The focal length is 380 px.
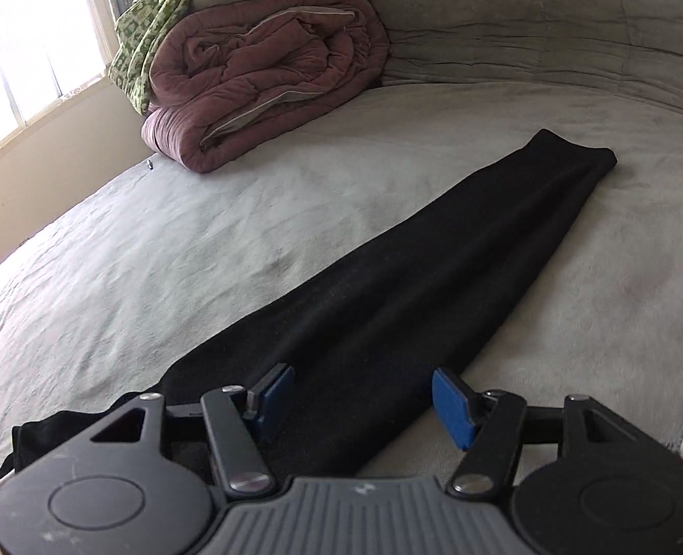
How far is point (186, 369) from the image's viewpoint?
0.640 ft

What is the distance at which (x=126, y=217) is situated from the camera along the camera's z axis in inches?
23.70

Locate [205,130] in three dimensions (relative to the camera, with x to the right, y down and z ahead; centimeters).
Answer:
(-24.3, -26.1, 61.1)

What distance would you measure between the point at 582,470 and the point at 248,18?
0.79 metres

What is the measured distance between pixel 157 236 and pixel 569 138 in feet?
1.59

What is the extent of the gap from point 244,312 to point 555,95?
0.45m

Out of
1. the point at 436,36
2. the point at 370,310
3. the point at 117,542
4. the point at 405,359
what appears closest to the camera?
the point at 117,542

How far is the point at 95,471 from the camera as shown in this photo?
0.05 meters

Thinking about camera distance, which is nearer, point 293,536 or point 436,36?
point 293,536

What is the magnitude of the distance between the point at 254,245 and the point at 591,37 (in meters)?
0.53

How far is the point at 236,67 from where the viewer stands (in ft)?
2.00

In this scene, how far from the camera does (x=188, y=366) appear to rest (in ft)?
0.64

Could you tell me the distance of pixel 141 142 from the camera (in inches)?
73.15

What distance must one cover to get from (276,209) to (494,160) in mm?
218

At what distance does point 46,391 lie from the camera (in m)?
0.26

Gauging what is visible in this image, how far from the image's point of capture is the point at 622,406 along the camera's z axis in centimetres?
12.3

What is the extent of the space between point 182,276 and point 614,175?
0.39 m

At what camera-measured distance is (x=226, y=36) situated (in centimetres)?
60.0

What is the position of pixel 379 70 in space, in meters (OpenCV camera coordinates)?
(0.077, -0.450, 0.737)

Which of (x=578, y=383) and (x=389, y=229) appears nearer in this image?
(x=578, y=383)

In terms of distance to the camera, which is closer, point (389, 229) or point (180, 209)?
point (389, 229)

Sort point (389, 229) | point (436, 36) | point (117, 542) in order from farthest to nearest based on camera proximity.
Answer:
1. point (436, 36)
2. point (389, 229)
3. point (117, 542)

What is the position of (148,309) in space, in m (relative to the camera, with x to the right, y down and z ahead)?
(-0.173, 0.028, 0.308)
